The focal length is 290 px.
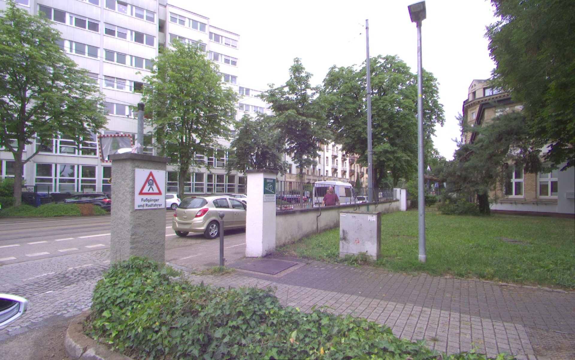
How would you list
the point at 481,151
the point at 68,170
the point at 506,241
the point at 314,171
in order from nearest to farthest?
the point at 506,241
the point at 481,151
the point at 68,170
the point at 314,171

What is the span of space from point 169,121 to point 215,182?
19.6 meters

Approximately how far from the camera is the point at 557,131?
483 inches

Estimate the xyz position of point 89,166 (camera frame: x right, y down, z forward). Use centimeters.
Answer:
(-2211, -205, 3285)

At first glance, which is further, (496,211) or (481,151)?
(496,211)

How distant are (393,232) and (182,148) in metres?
24.7

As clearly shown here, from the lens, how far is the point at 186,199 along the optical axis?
429 inches

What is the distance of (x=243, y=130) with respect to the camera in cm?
4210

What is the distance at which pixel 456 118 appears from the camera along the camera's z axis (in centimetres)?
1745

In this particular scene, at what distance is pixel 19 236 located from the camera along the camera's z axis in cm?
1012

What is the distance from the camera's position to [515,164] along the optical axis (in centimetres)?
1681

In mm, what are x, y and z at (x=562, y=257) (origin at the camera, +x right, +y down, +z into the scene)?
(5524, 1379, 5903)

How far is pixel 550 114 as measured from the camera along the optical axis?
11.4 metres

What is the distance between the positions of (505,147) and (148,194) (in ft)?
52.3

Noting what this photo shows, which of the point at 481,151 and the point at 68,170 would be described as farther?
the point at 68,170

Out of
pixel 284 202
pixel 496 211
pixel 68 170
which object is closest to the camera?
pixel 284 202

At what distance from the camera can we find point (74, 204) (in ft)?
64.8

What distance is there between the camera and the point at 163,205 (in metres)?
4.22

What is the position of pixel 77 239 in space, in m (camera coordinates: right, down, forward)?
(-6.91, 1.71, 9.64)

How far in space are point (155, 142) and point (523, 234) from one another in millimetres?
34770

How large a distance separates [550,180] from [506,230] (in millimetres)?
12252

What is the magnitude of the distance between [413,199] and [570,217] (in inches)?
405

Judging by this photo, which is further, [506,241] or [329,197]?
[329,197]
